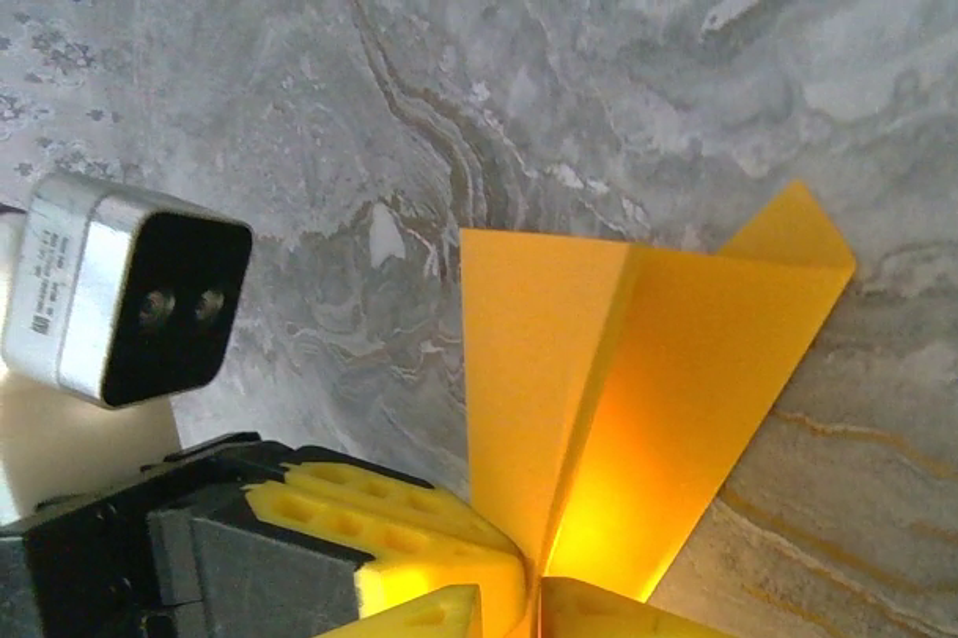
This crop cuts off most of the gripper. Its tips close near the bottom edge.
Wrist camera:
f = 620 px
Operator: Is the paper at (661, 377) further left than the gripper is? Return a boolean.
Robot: false
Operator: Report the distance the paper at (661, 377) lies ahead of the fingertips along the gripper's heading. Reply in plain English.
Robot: 21 mm along the approach axis.
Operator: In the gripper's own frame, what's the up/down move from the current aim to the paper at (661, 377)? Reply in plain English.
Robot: 29 mm up in the wrist view.
